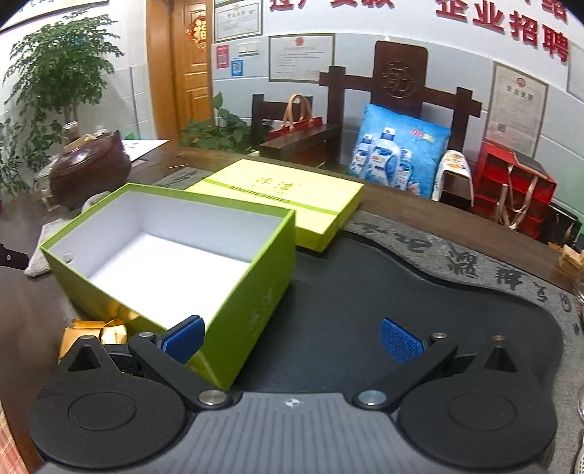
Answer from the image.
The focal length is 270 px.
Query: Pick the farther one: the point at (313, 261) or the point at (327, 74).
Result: point at (327, 74)
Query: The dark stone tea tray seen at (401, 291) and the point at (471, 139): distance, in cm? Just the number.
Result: 125.1
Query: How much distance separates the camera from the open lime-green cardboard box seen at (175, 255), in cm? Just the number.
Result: 37.3
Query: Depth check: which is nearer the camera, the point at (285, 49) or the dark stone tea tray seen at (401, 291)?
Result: dark stone tea tray seen at (401, 291)
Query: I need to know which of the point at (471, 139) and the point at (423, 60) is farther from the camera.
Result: point at (471, 139)
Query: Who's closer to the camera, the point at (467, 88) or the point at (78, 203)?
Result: point at (78, 203)
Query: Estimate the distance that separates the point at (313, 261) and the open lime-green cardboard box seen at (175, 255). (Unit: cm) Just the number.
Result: 20.1
